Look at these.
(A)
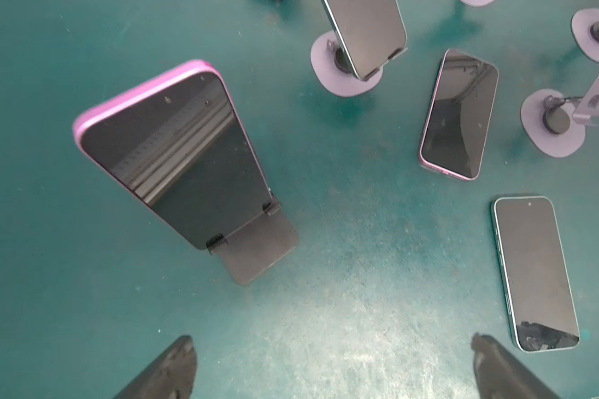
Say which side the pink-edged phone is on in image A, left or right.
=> left
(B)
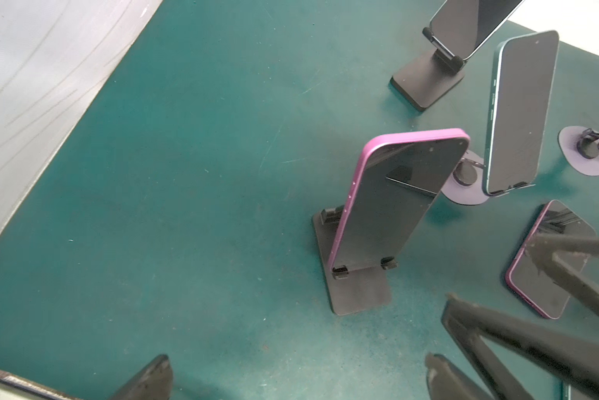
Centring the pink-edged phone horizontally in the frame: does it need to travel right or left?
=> left
